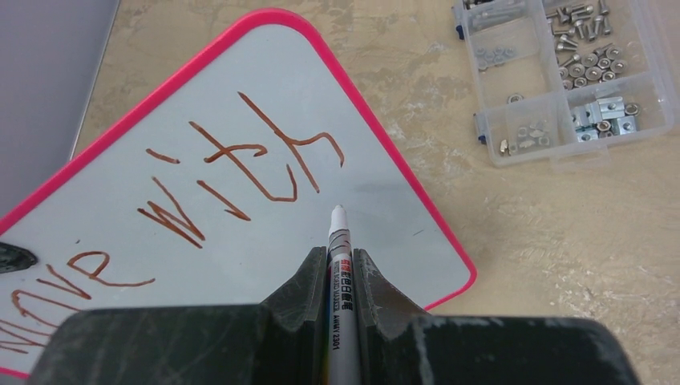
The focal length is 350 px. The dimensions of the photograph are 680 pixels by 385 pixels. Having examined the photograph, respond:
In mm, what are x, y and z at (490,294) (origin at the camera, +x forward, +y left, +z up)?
(325, -135, -91)

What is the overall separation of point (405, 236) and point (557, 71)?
0.202m

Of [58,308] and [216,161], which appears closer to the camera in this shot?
[216,161]

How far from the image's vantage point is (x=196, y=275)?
9.65 inches

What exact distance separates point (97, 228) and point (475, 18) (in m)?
0.371

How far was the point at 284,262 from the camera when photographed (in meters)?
0.254

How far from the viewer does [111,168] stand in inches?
7.09

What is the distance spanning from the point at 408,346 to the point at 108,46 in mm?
738

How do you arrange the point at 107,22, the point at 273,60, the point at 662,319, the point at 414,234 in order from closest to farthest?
1. the point at 273,60
2. the point at 414,234
3. the point at 662,319
4. the point at 107,22

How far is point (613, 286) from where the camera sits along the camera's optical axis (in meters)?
0.293

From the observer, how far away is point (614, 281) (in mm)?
293

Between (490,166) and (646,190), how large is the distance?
0.127 metres

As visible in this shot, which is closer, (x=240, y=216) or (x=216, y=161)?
(x=216, y=161)

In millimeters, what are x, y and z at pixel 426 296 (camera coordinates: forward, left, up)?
(312, -71, -89)

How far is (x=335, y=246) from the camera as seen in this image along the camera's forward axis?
0.137 meters

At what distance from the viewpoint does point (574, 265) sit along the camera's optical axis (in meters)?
0.304

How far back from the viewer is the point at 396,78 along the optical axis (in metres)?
0.387
